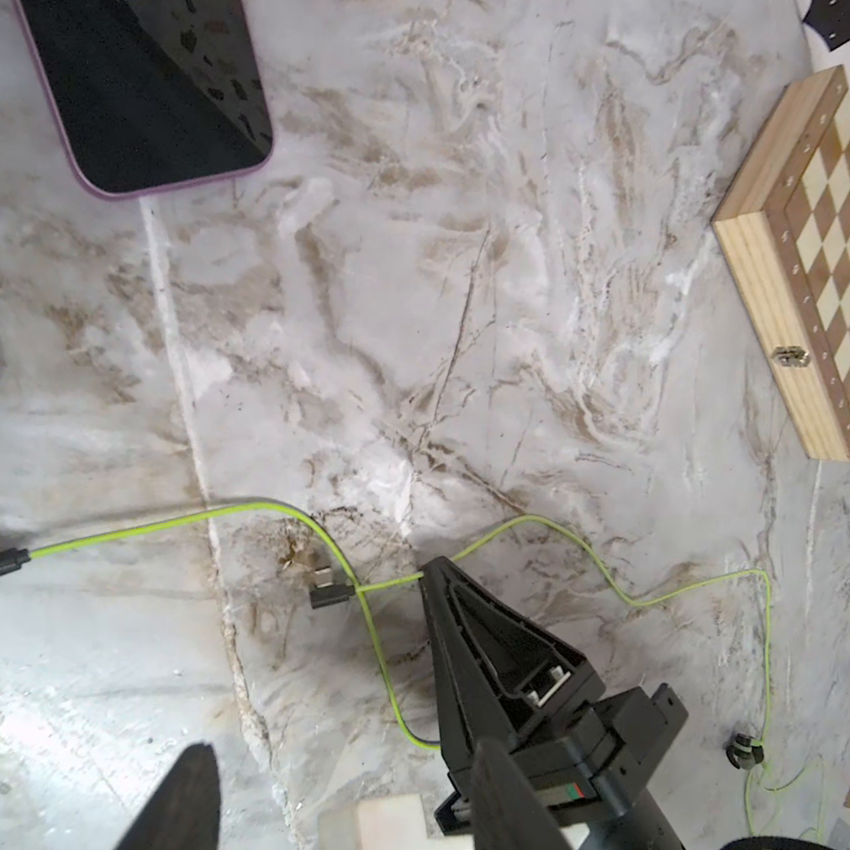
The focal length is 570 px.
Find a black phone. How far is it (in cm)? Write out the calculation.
Pixel: (131, 12)
Edges: (37, 69), (245, 18)
Size in the image = sqrt((245 - 37)**2 + (69 - 18)**2) = 214 px
Physical size ~ 7.0 cm
Distance = focal length * physical size / size in the image = 570 * 7.0 / 214 = 18.6 cm
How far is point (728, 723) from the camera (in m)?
0.467
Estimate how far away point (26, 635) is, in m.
0.194
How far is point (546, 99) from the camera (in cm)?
27.7
